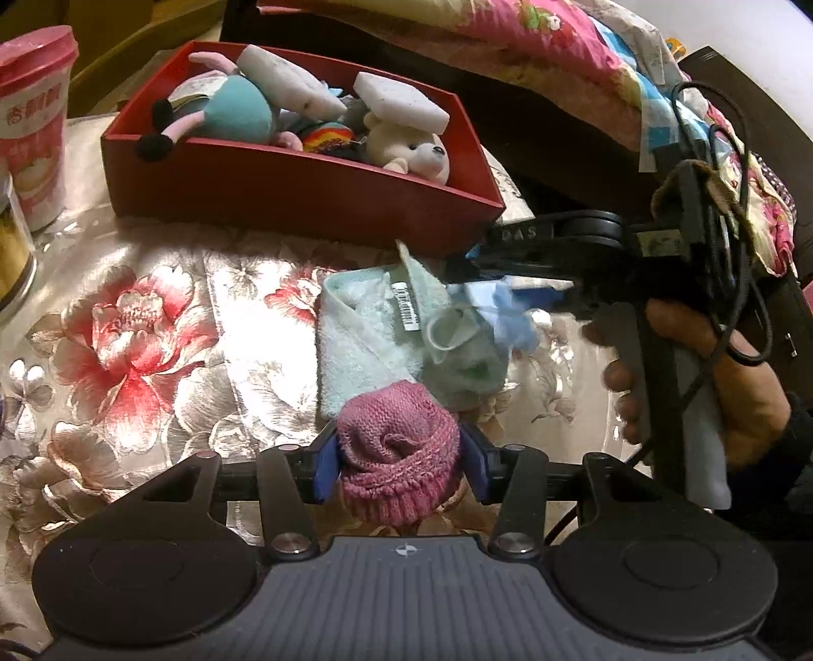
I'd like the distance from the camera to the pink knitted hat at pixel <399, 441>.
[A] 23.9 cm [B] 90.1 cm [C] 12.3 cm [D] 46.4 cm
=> [C]
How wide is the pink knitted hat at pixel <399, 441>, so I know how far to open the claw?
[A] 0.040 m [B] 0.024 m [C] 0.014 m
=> [A]
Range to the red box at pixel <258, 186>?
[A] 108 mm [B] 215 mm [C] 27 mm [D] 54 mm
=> [B]
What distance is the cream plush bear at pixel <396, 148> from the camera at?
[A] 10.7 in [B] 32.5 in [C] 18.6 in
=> [A]
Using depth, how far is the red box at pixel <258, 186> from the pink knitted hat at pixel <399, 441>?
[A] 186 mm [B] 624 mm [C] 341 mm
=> [A]
